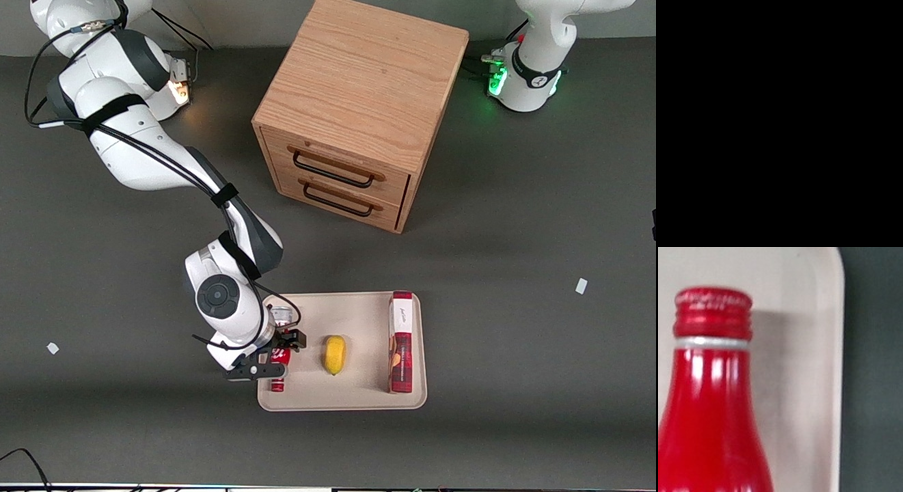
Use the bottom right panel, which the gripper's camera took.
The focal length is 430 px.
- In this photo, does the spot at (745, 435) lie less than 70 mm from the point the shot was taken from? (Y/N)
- N
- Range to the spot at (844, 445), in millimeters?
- 190 mm
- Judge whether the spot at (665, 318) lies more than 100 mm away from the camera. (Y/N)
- Y
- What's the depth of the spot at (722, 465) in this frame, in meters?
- 0.142 m
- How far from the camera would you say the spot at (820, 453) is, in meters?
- 0.187 m
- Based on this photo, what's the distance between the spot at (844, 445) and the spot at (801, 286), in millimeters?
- 71 mm
